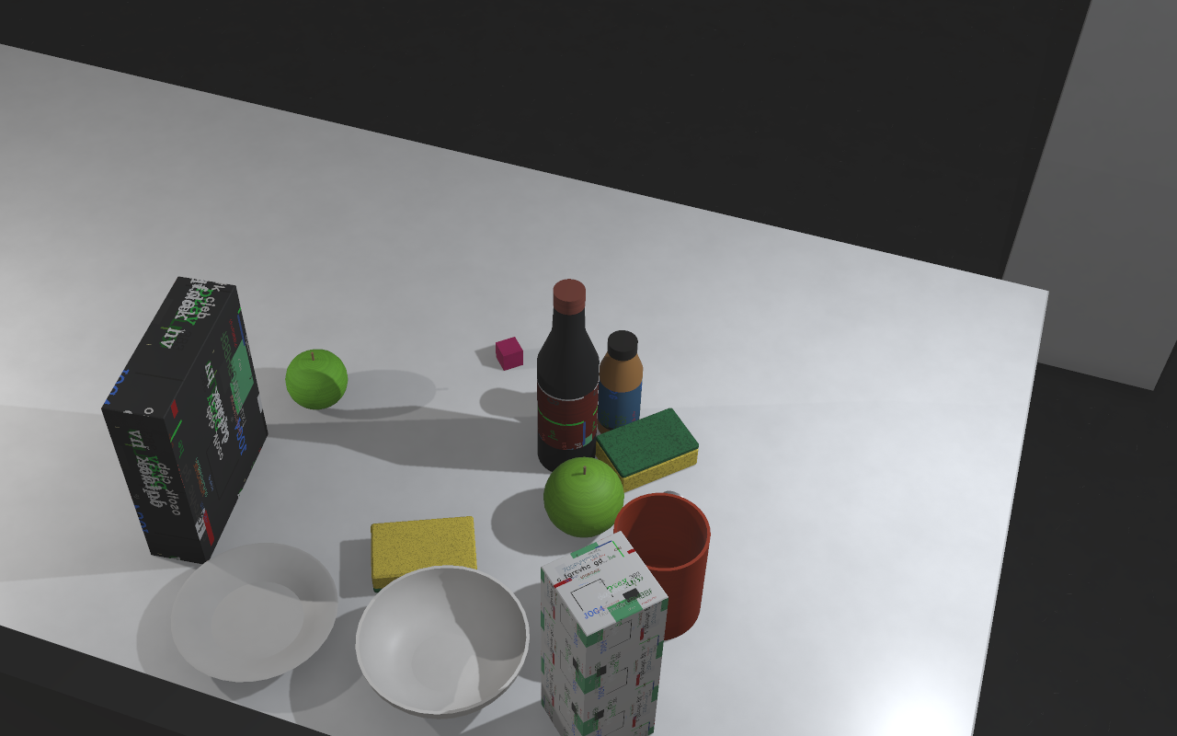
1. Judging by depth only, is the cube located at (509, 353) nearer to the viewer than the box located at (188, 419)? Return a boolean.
False
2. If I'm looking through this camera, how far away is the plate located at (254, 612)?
Looks like 1.32m.
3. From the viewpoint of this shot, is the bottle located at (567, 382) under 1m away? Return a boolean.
False
